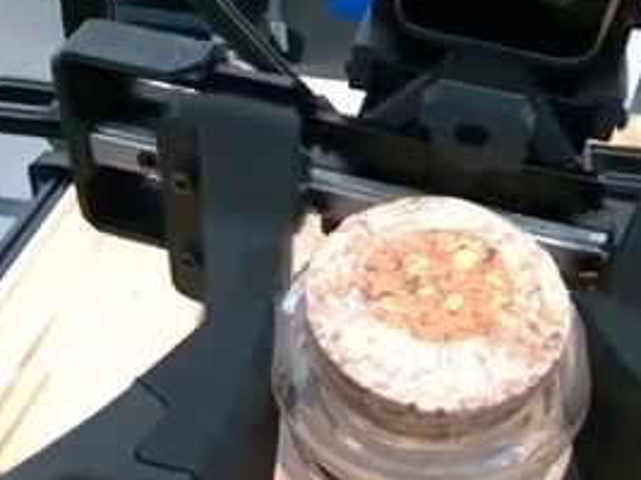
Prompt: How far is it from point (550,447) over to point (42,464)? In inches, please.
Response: 2.2 inches

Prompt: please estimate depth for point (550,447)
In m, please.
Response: 0.089 meters

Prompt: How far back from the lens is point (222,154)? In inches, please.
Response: 5.9 inches

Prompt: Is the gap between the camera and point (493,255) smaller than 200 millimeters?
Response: yes

